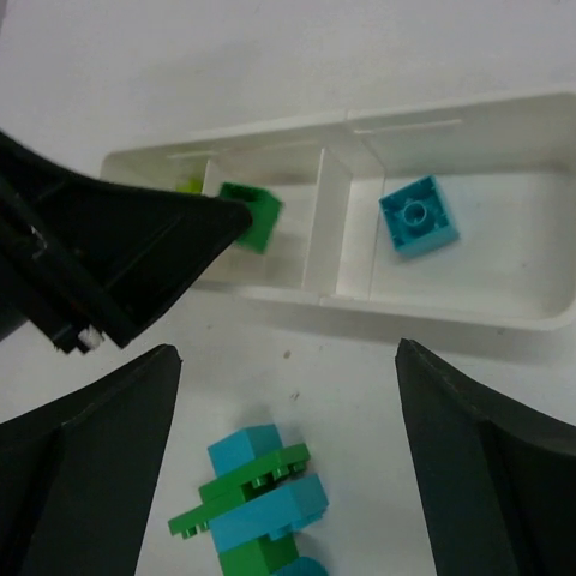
(1) Is the blue brick at (417, 215)'s pixel x-coordinate greater than half the image width?
Solution: yes
(2) From the camera's view, the space between the blue brick at (417, 215) and the green brick at (262, 557) lies on which side of the green brick at (262, 557), left or right?
Solution: right
